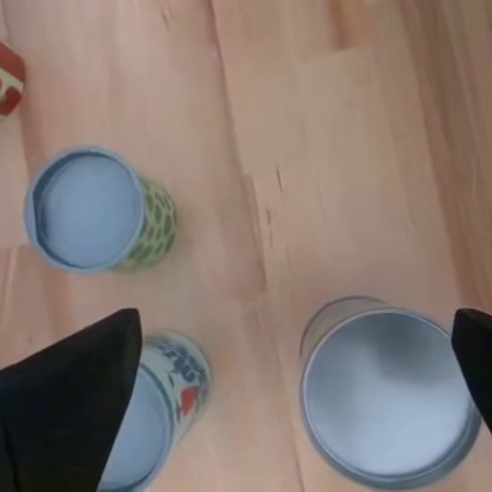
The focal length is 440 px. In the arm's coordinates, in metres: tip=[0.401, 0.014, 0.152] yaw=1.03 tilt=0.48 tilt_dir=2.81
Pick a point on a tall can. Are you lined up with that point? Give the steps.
Tall can: at (172, 383)
Where the gripper would land: (306, 307)
Offset right in the picture ≈ -0.061 m
Offset up in the picture ≈ -0.033 m
Picture right, in the arm's axes = (cos(yaw), sin(yaw)) = (cos(1.03), sin(1.03)) = (0.515, 0.857)
Picture up, in the arm's axes = (-sin(yaw), cos(yaw)) = (-0.857, 0.515)
Move = offset right × picture right + offset up × picture up = -0.061 × (0.515, 0.857) + (-0.033) × (-0.857, 0.515) = (-0.003, -0.069) m
Target = tip + move = (0.401, 0.014) + (-0.003, -0.069) = (0.398, -0.055) m
Length of the move = √((-0.003)² + (-0.069)²) = 0.069 m
Lined up (within 0.02 m)? 0.069 ≥ 0.02, so no
